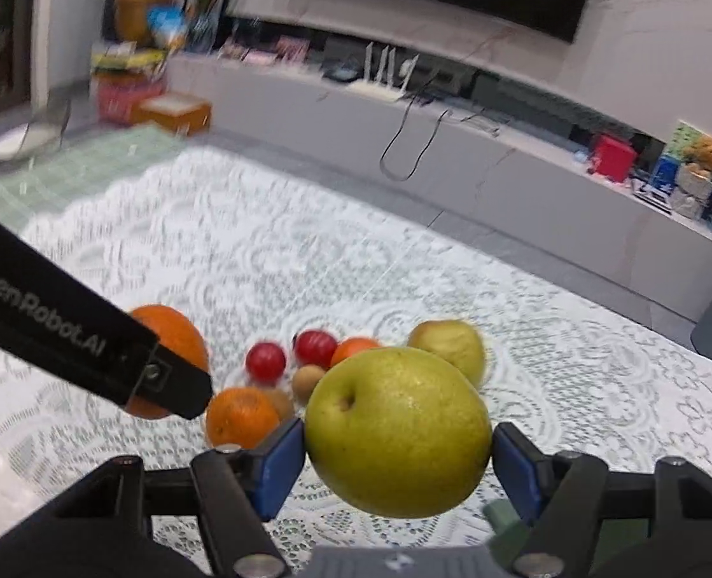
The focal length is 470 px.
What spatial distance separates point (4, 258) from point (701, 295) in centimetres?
177.4

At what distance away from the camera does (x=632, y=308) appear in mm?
1379

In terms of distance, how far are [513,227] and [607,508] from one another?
5.204 feet

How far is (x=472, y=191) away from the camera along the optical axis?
5.182ft

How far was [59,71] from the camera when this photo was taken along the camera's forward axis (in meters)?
2.136

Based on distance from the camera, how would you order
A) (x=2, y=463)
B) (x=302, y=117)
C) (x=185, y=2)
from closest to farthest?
(x=2, y=463) → (x=302, y=117) → (x=185, y=2)

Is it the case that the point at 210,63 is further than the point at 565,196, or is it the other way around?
the point at 210,63

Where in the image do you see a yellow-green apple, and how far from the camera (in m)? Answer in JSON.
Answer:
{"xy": [399, 440], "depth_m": 0.120}

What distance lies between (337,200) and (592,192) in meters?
1.121

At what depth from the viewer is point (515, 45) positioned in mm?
1509

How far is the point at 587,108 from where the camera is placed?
4.955 feet

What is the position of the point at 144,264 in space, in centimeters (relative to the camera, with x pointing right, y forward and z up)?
(-20.8, 43.6, 2.6)

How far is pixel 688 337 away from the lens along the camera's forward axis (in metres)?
1.306

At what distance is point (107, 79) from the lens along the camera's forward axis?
6.093 ft

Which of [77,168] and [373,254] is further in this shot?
[77,168]

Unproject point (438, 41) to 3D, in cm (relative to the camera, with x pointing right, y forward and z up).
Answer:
(29.2, 162.7, 95.1)

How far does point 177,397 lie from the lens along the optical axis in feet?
0.490

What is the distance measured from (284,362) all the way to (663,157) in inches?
65.74
